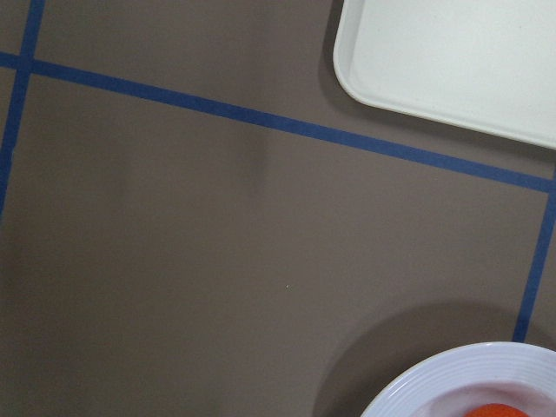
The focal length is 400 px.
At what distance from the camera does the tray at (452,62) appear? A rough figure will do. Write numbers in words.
Twenty-nine centimetres.

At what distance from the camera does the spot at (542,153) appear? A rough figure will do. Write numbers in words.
Thirty centimetres.

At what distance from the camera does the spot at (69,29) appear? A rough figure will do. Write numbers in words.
Twenty-eight centimetres.

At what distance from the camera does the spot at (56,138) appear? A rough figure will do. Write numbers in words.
Twenty-nine centimetres.

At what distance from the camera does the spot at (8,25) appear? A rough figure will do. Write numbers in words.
Twenty-eight centimetres.

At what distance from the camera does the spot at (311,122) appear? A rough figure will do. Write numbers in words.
Twenty-nine centimetres.

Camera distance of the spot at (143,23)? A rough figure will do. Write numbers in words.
Twenty-eight centimetres.

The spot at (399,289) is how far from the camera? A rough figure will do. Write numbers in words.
Thirty centimetres.

